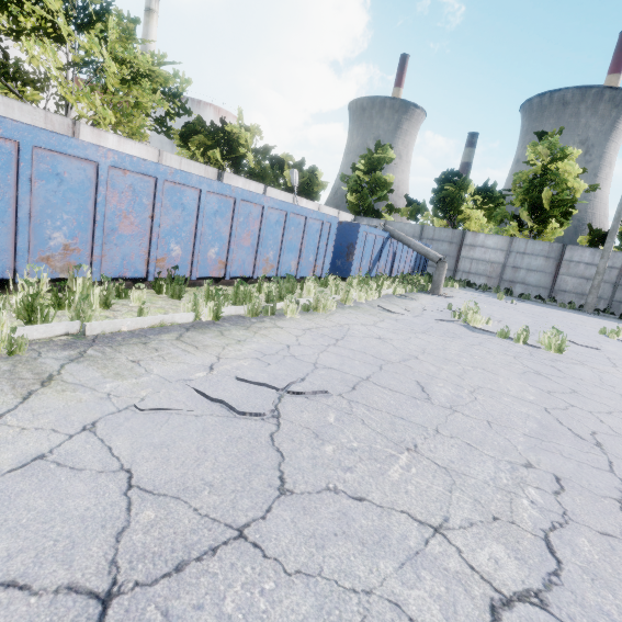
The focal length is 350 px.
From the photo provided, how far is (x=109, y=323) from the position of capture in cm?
412

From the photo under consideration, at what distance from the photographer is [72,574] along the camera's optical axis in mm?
1499

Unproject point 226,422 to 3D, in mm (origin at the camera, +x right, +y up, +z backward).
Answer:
(-669, -876, -2797)

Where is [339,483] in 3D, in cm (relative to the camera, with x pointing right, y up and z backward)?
(19, -113, -236)

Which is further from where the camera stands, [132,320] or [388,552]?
[132,320]

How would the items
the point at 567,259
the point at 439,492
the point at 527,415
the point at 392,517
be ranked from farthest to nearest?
the point at 567,259 → the point at 527,415 → the point at 439,492 → the point at 392,517

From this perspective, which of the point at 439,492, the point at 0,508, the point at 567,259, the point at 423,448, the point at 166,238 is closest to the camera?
the point at 0,508

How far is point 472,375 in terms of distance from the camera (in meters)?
5.12

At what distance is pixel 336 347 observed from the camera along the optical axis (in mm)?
5264

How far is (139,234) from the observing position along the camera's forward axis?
20.0 feet

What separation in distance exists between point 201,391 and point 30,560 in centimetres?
167

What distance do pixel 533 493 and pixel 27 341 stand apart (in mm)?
4411

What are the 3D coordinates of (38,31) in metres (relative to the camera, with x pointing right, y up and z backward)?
(-9.16, 9.43, -11.27)

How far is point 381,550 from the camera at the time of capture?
1917mm

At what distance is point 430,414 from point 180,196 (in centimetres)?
573

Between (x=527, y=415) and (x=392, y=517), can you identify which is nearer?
(x=392, y=517)

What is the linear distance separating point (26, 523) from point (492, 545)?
2439mm

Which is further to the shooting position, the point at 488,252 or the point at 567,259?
the point at 488,252

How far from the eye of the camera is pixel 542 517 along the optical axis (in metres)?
2.42

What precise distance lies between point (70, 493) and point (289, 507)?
1.18 meters

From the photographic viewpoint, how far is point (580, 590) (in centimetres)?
191

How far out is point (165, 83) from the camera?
48.2ft

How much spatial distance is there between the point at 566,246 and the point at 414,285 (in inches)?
508
